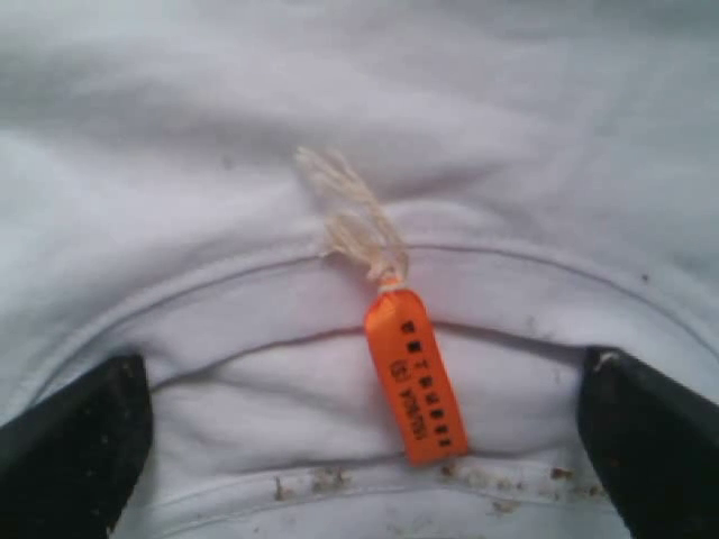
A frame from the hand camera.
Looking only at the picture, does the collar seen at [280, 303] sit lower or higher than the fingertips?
Higher.
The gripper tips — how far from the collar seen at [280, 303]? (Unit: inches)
1.0 in.
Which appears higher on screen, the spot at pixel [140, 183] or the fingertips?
The spot at pixel [140, 183].
